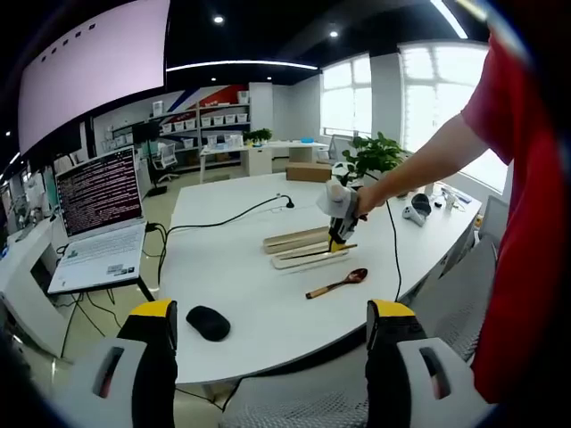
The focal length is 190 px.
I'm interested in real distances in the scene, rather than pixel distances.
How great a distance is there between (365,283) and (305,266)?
0.17 metres

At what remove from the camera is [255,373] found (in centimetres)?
25.8

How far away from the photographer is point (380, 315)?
3.19 inches

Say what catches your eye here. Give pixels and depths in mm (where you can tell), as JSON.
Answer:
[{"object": "laptop", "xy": [94, 223]}, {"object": "plant", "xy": [375, 160], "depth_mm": 1039}, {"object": "spoon", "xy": [335, 283], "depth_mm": 435}, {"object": "case", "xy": [302, 248], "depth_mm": 574}, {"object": "cardboard box", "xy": [310, 172], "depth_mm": 1138}, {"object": "black mouse", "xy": [208, 323], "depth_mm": 323}]

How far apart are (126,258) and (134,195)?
0.767ft

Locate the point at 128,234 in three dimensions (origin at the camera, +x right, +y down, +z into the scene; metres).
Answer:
(-0.497, 0.056, 0.448)

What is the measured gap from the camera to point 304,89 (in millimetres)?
4314

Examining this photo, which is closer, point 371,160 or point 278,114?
point 371,160

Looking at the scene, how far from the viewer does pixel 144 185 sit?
3.08 m

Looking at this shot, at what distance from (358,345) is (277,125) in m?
5.56

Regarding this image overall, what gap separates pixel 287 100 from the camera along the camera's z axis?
4.80m

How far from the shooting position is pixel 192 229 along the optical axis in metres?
0.70

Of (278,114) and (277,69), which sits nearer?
(277,69)

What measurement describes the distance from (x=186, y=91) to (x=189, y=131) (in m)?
1.19

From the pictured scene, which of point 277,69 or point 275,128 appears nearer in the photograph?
point 277,69

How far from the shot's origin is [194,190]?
1.13 metres

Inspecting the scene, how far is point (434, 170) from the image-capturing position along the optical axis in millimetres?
248

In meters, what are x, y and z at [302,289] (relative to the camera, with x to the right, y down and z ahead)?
(0.045, 0.175, 0.436)
